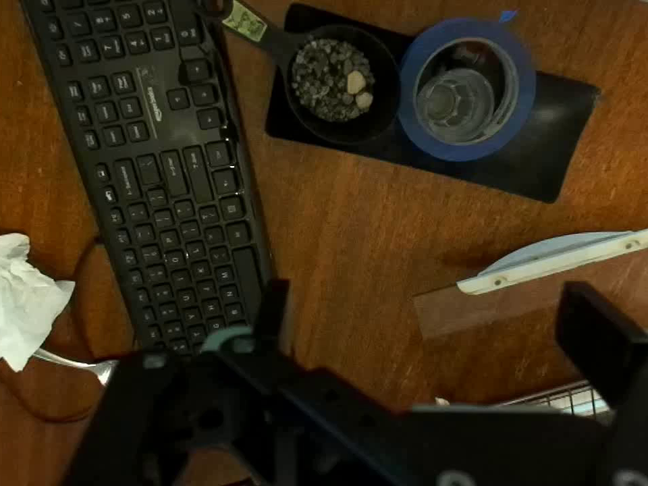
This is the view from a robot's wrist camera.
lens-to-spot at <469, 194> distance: 45 centimeters
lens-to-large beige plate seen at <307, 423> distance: Not in view
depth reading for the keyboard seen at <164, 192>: 42 centimeters
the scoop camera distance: 40 centimeters
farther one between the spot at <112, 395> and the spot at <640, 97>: The spot at <640, 97>
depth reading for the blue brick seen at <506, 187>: Blue brick not found
